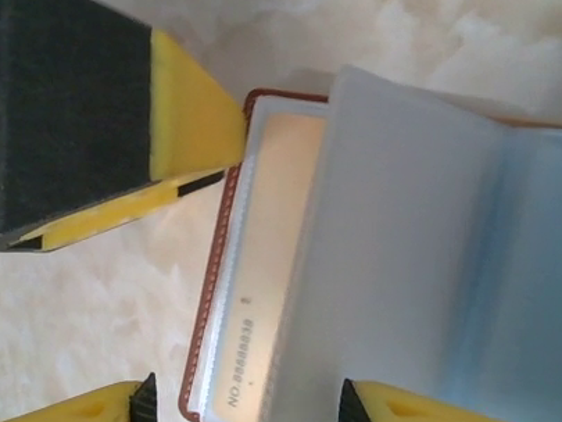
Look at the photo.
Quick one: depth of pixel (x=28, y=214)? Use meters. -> It's roughly 0.108 m from the lens.
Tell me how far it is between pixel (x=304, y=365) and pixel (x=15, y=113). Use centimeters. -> My estimate is 7.6 cm.
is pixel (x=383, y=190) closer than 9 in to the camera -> Yes
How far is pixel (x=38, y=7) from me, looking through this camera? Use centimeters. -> 11.3 cm, roughly.
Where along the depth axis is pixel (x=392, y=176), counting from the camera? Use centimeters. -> About 9.8 cm from the camera.
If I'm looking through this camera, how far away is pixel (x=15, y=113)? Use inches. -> Estimated at 4.3 in.
